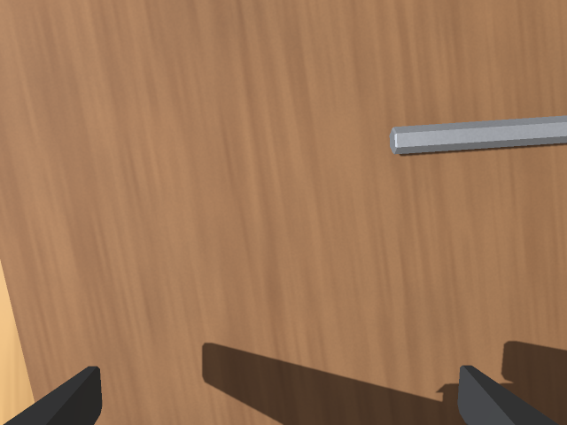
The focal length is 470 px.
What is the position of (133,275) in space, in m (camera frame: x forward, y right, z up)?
(0.152, -0.049, -0.021)

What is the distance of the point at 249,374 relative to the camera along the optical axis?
0.158 metres

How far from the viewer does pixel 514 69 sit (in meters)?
0.147

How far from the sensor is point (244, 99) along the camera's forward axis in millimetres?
146

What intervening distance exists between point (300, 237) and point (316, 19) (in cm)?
6.8

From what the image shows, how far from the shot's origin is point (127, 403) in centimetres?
15.8

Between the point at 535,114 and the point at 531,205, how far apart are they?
0.096 feet

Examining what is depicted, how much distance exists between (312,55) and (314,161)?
0.033m

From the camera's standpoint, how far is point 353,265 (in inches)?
6.06

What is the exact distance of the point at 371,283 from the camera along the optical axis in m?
0.155

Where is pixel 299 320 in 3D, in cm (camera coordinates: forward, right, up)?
(15.6, 0.5, -3.6)

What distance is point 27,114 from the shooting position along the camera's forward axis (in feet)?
0.475

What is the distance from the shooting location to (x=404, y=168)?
0.492 feet

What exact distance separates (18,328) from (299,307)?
0.093 m
